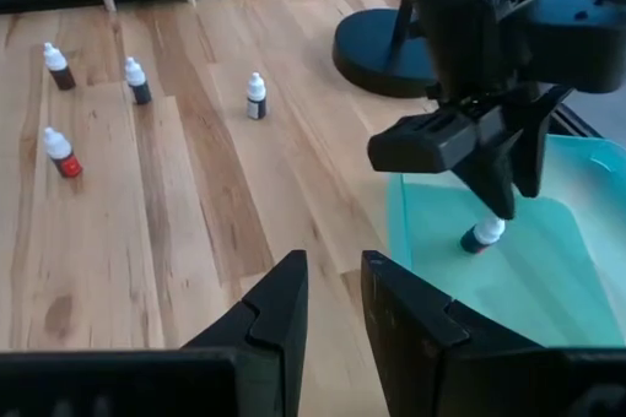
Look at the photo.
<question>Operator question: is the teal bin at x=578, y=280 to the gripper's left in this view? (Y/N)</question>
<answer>N</answer>
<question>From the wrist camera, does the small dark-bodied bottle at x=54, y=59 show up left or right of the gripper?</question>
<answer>left</answer>
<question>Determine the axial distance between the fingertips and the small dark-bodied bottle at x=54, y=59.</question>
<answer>0.332 m</answer>
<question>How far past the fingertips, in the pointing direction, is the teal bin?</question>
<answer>0.176 m</answer>
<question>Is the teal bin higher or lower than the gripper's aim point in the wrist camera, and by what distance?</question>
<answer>down: 0.116 m</answer>
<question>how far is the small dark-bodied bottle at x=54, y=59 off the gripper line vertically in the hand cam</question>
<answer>up: 0.046 m</answer>
